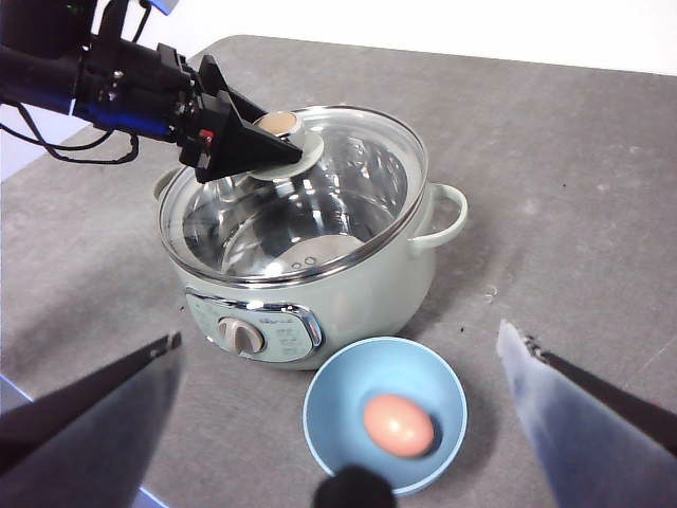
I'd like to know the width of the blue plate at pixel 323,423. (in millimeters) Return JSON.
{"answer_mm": 122}

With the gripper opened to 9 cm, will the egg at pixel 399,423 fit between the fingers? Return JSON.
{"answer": true}

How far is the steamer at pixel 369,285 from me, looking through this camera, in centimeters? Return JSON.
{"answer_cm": 36.8}

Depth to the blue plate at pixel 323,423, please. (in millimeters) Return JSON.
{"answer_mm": 372}

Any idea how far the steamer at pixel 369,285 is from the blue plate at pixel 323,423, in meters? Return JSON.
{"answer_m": 0.114}

